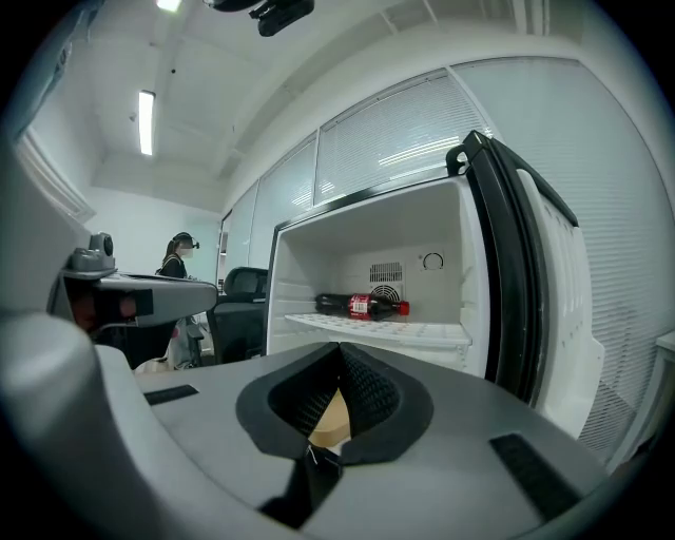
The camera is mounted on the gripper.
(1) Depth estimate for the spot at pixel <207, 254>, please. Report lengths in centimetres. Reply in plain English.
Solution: Close to 292.4 centimeters.
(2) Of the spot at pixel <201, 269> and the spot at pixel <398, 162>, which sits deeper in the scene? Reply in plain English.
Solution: The spot at pixel <201, 269> is deeper.
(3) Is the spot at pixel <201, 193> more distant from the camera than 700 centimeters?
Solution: no
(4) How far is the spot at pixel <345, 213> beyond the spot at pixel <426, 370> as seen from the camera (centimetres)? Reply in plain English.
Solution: Close to 20.0 centimeters.
